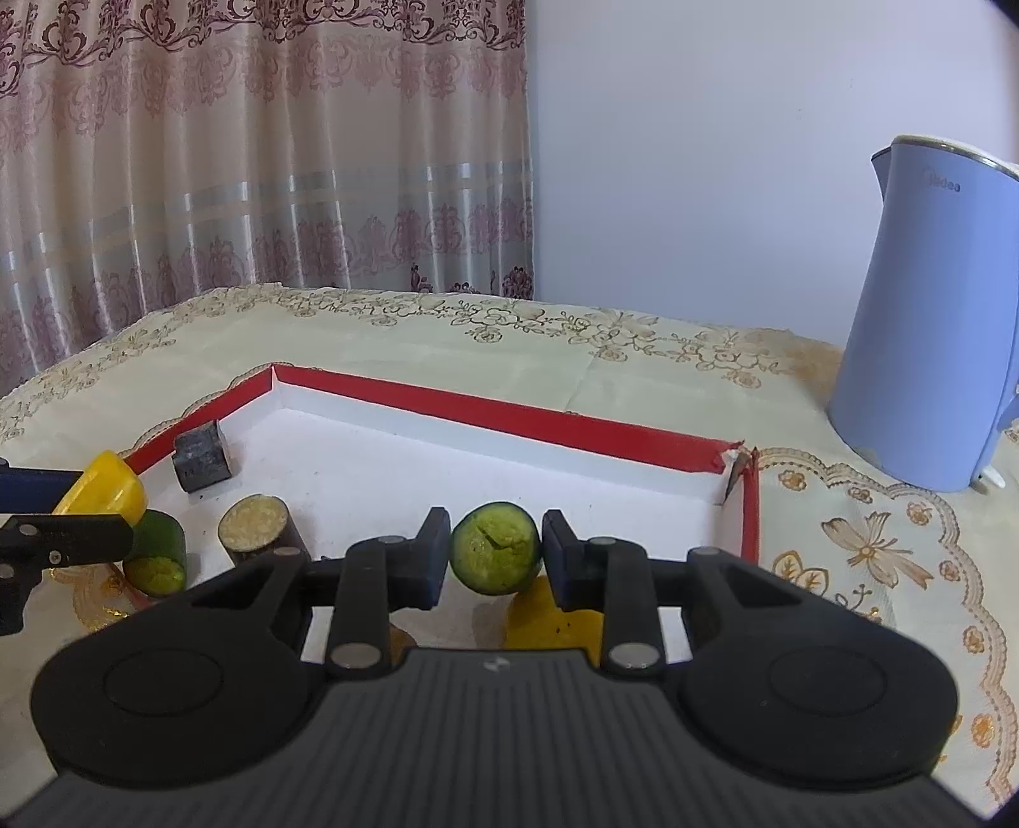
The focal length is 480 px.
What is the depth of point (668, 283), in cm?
102.5
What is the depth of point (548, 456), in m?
0.257
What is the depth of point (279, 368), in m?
0.325
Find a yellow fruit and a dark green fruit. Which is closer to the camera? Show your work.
Yellow fruit: at (535, 625), depth: about 15.1 cm
Dark green fruit: at (497, 550), depth: about 13.0 cm
Compare the depths: 13.0 < 15.1
Closer to the camera: dark green fruit
